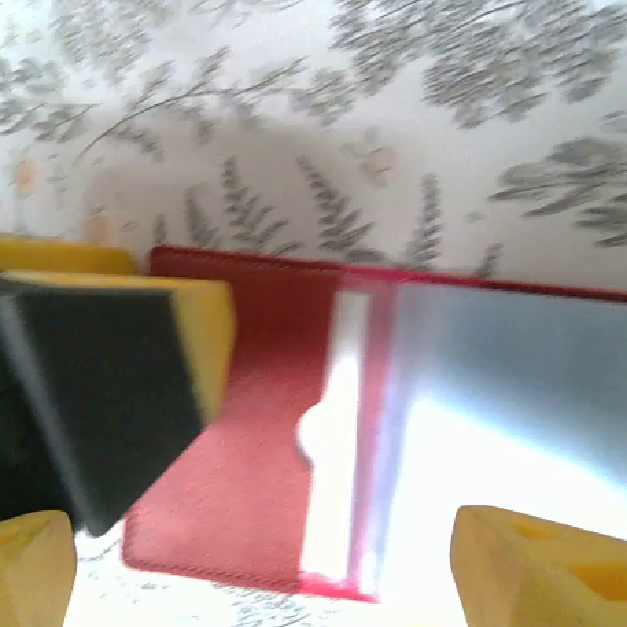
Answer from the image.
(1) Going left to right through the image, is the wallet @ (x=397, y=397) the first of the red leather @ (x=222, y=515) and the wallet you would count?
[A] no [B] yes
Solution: A
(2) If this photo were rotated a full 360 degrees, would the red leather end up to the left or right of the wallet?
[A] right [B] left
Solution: B
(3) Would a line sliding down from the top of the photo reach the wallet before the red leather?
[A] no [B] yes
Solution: B
